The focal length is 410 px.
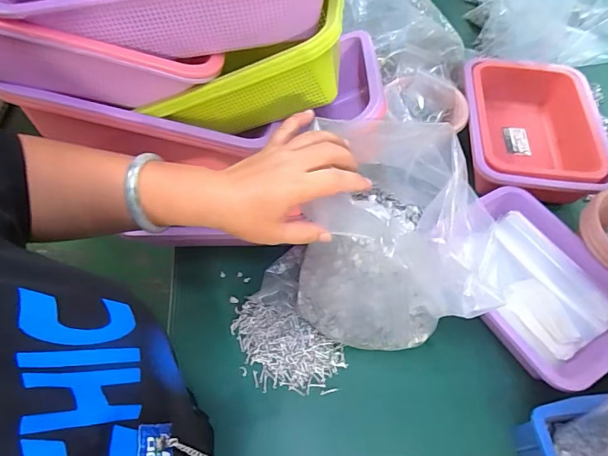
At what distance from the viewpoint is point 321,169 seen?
1.133 ft

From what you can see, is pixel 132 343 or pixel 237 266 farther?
pixel 237 266

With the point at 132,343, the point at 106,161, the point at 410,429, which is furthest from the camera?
the point at 410,429

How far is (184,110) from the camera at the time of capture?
424 millimetres

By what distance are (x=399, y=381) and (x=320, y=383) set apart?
0.108 m

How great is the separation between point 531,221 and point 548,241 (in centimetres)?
3.7

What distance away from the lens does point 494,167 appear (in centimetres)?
64.1

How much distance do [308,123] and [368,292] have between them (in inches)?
9.89

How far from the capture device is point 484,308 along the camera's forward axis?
437 millimetres

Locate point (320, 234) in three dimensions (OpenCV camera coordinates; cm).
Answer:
(1.5, 0.6, 36.9)

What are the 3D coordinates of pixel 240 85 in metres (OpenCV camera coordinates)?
(-0.060, -0.136, 0.398)

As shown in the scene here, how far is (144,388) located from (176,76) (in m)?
0.275

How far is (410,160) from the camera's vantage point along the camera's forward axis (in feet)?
1.655

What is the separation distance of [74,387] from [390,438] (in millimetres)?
432

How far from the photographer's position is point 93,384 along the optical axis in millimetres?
204

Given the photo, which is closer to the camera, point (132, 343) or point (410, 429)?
point (132, 343)

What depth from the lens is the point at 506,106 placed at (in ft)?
2.623

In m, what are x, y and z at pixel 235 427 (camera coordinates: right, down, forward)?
(-0.084, 0.245, 0.506)

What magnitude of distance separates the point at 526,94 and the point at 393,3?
30.7 cm

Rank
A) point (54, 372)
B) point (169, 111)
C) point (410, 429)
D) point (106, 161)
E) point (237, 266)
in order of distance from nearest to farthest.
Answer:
point (54, 372)
point (106, 161)
point (169, 111)
point (410, 429)
point (237, 266)

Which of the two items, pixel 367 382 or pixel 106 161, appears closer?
pixel 106 161

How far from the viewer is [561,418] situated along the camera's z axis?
45.7 cm

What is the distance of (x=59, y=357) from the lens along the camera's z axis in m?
0.197
